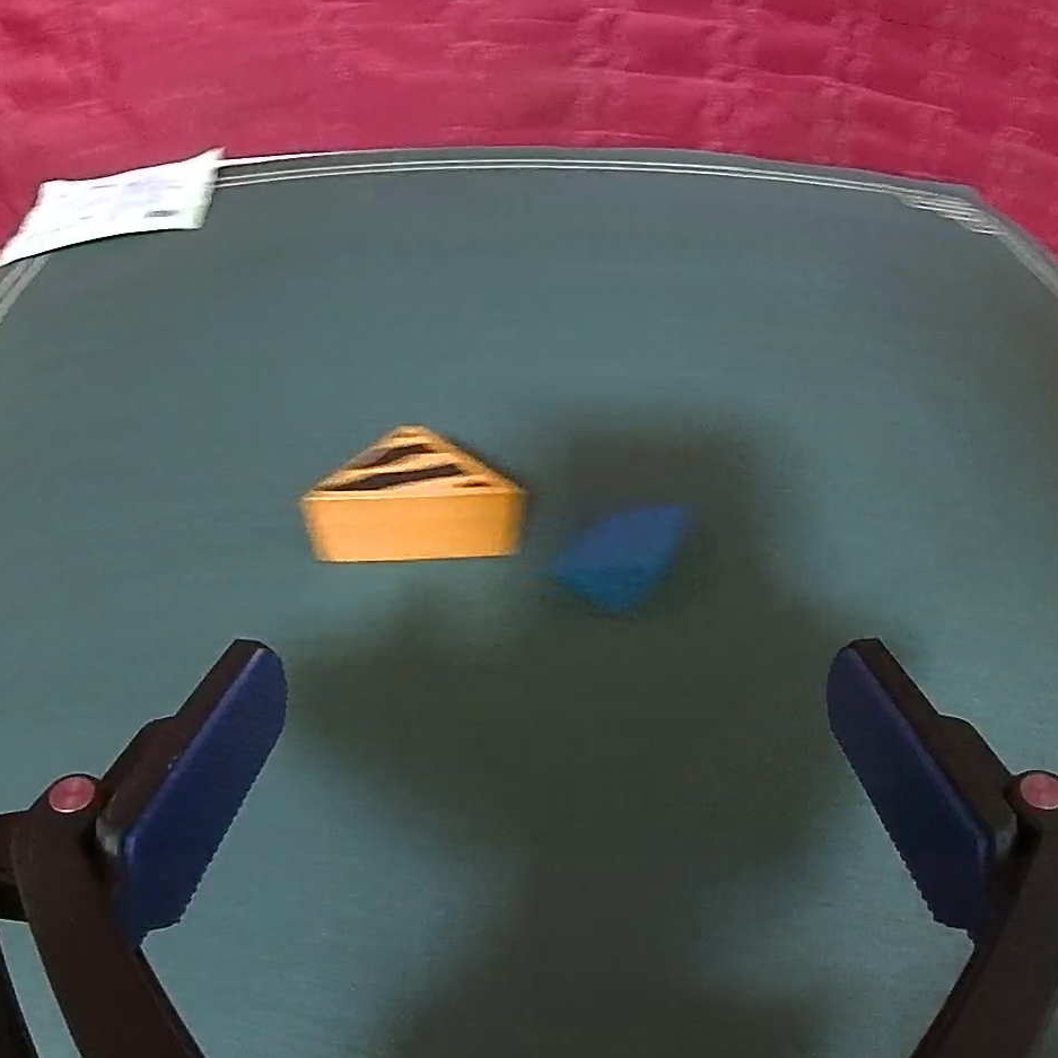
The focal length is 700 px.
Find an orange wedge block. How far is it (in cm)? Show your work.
Pixel: (416, 510)
Opposite edges: (301, 497), (521, 489)
Span in the image = sqrt((521 - 301)**2 + (497 - 489)**2) = 220 px
Actual span ~ 6.4 cm
Depth = focal length * actual span / span in the image = 700 * 6.4 / 220 = 20.4 cm
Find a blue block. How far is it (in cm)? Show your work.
Pixel: (623, 557)
Opposite edges: (585, 601), (658, 505)
Span in the image = sqrt((658 - 585)**2 + (601 - 505)**2) = 121 px
Actual span ~ 3.6 cm
Depth = focal length * actual span / span in the image = 700 * 3.6 / 121 = 20.8 cm
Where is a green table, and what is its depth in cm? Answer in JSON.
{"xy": [670, 285], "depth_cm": 34.9}
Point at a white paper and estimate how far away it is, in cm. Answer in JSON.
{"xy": [116, 208], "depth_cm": 37.4}
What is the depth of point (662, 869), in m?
0.15
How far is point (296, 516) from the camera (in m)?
0.22
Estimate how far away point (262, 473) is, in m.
0.23
